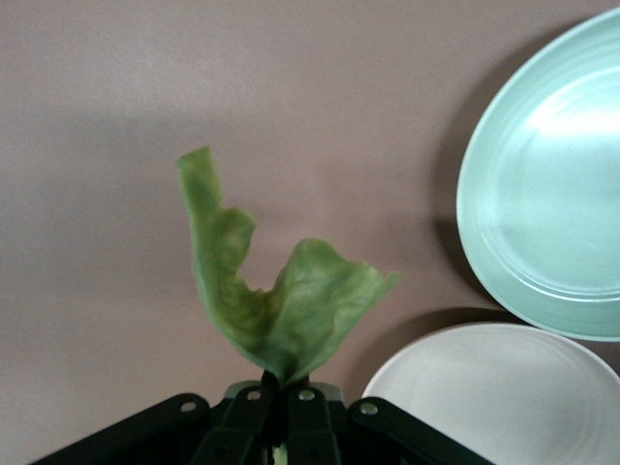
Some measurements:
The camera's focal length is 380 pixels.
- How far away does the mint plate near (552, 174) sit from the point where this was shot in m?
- approximately 0.235 m
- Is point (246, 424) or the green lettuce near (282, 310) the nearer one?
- point (246, 424)
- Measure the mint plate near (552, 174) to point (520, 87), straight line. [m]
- approximately 0.061 m
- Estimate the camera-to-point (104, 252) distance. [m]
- approximately 0.305 m
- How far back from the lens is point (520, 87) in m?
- approximately 0.213 m
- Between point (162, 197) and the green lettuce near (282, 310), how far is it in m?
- approximately 0.194 m
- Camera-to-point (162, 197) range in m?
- approximately 0.283 m
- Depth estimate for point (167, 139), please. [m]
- approximately 0.269 m
